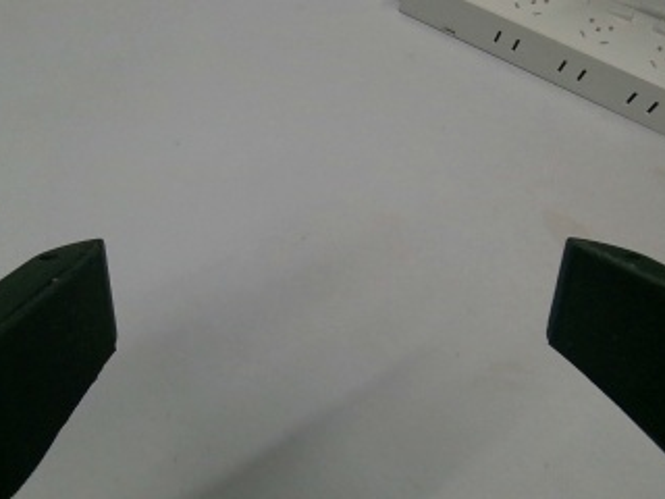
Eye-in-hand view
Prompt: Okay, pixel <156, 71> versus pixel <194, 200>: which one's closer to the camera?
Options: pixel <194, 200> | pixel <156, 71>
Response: pixel <194, 200>

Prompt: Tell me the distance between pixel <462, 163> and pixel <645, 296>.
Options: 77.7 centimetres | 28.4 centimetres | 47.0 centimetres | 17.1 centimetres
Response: 17.1 centimetres

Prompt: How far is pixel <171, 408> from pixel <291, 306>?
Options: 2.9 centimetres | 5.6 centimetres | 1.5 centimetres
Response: 5.6 centimetres

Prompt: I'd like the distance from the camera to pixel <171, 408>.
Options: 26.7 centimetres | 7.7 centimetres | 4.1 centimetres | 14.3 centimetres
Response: 14.3 centimetres

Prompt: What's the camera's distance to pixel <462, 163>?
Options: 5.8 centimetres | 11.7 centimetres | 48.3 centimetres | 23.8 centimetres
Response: 23.8 centimetres

